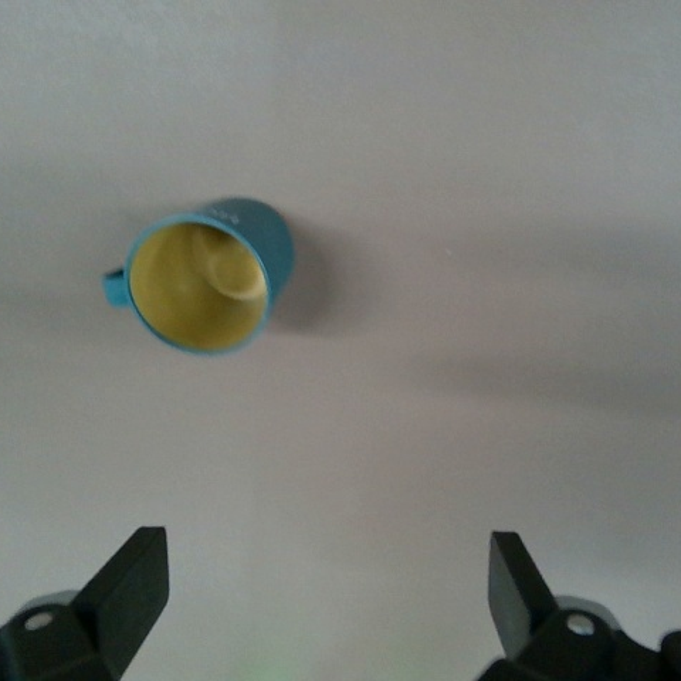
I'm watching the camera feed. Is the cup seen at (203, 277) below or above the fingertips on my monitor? above
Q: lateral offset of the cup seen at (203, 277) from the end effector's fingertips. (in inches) left by 4.3 in
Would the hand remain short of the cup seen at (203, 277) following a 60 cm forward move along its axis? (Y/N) N
